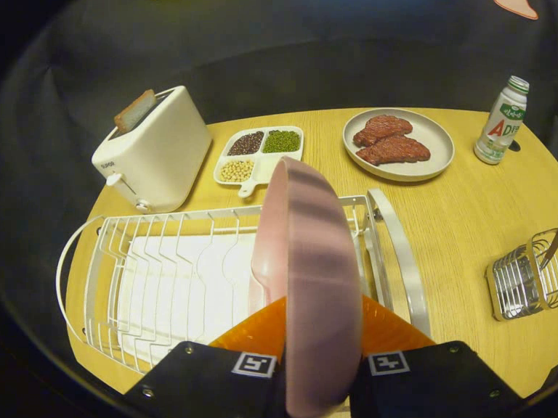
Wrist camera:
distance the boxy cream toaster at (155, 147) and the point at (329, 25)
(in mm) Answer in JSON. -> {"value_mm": 431}
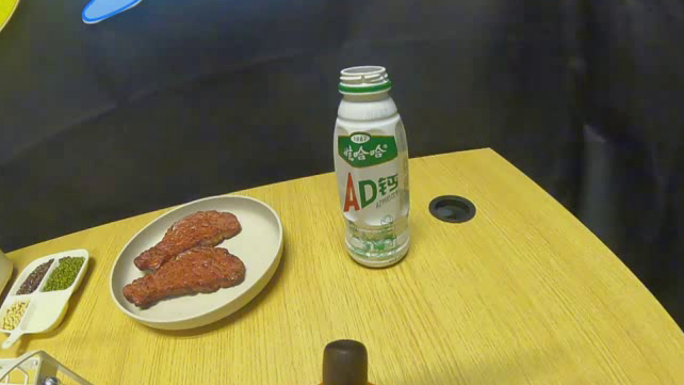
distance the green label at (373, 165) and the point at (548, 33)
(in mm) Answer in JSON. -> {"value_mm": 509}
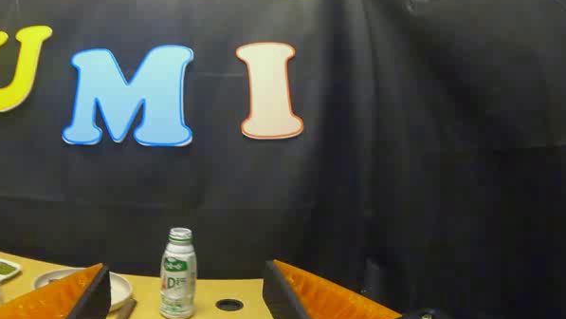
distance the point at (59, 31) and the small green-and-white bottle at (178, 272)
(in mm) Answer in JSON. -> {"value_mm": 796}
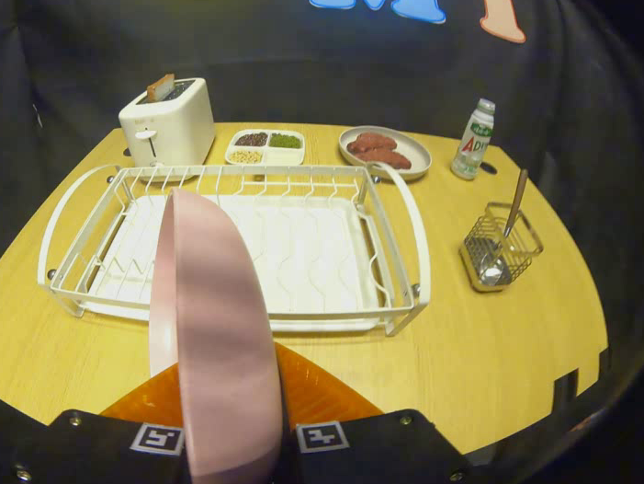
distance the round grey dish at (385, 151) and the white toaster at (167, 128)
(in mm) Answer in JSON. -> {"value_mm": 426}
